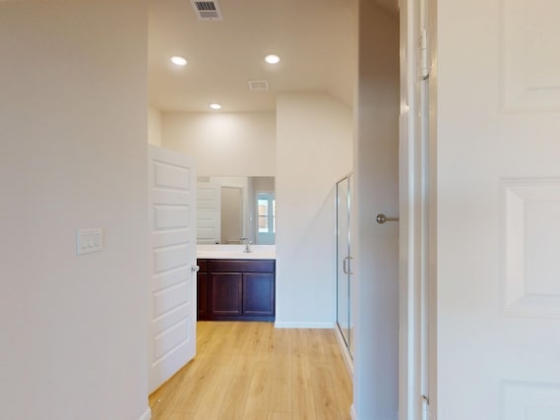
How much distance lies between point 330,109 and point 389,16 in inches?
72.9

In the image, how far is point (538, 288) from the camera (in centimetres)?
59

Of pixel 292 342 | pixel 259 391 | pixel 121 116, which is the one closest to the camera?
pixel 121 116

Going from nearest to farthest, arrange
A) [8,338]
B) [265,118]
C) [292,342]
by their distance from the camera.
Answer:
1. [8,338]
2. [292,342]
3. [265,118]

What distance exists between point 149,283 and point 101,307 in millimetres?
683

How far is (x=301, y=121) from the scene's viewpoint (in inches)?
144

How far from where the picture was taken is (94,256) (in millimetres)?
1499

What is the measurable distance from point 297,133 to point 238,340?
95.0 inches

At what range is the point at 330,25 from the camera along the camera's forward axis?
2340 mm

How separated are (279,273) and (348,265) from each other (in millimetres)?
1064

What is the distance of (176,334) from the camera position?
8.48 ft

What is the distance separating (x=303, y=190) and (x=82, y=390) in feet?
9.01

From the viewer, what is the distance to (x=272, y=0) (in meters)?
2.08

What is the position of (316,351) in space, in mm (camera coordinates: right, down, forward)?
(359, 1386, 3005)

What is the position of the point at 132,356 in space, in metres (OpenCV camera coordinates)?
(-0.87, 0.86, 1.83)

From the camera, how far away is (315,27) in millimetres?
2371

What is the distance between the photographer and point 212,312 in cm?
376

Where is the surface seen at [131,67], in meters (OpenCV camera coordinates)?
(-0.86, -0.83, 1.81)

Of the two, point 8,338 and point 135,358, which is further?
point 135,358

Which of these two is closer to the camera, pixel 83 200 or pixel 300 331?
pixel 83 200

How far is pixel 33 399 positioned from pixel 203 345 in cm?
207

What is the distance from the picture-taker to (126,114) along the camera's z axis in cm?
177

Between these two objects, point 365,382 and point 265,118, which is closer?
point 365,382
